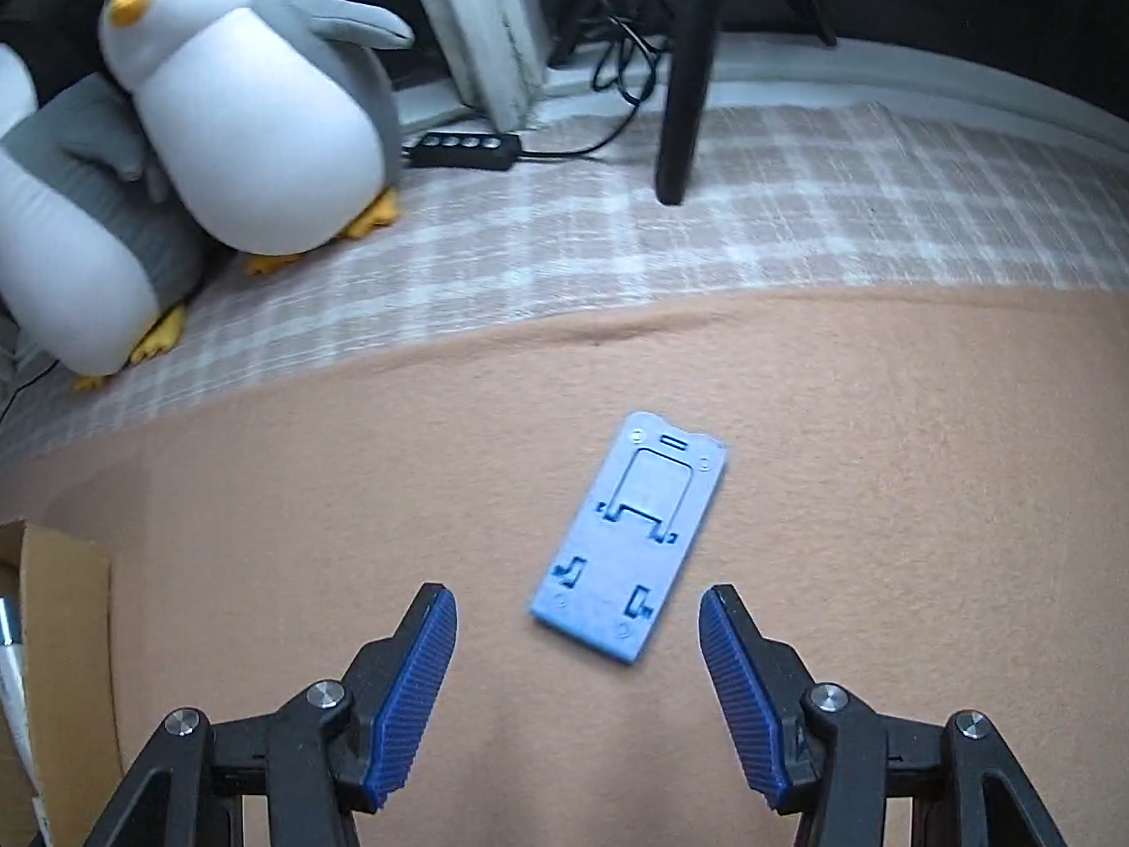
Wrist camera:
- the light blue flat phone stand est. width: 37 millimetres
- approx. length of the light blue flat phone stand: 77 millimetres
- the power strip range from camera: 243 millimetres
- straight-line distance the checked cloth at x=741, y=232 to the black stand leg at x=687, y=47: 87 millimetres
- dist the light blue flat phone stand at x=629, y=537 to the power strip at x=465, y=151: 225 millimetres
